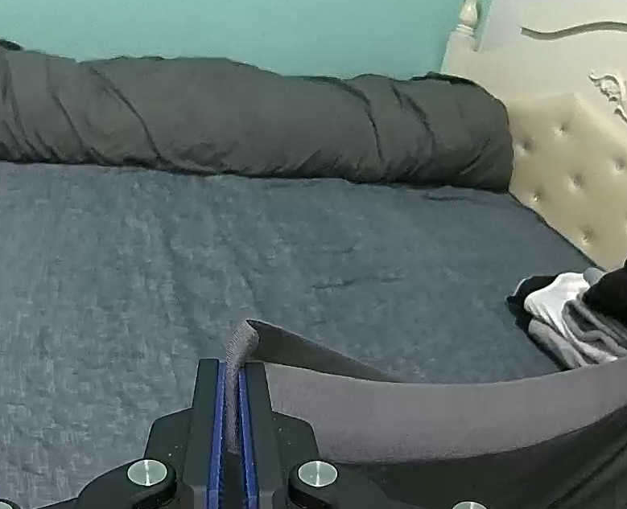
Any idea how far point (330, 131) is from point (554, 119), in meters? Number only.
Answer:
0.601
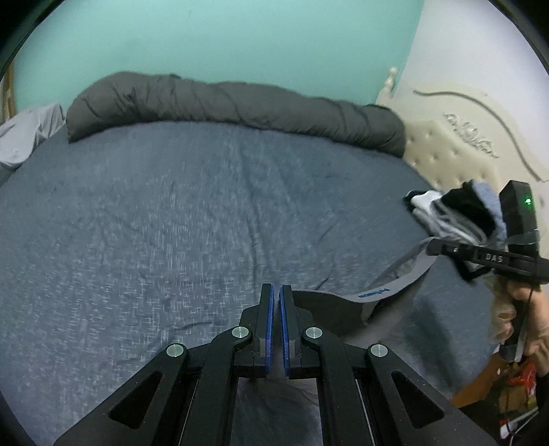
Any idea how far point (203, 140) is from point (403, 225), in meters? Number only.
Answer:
0.710
